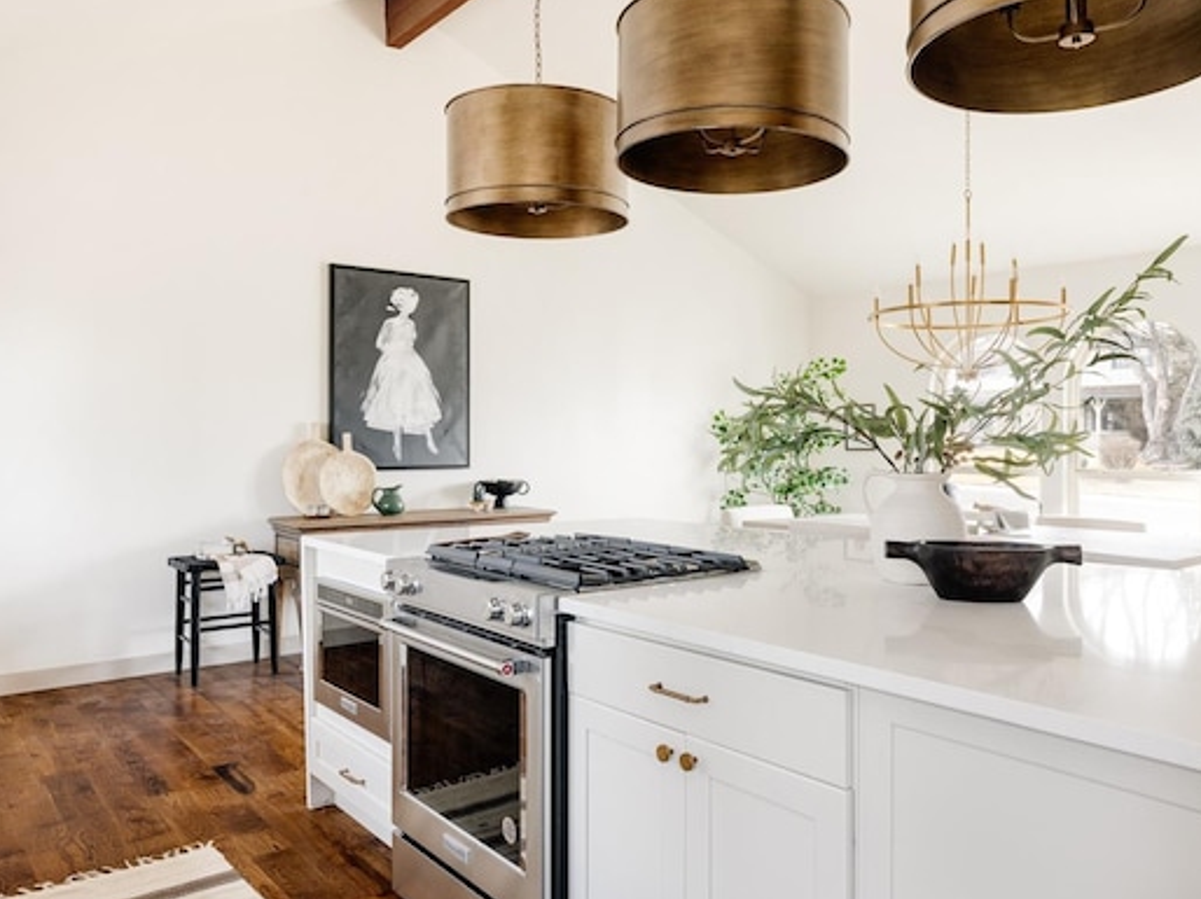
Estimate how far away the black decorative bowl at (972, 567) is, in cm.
171.6
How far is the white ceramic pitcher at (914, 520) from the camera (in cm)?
192.1
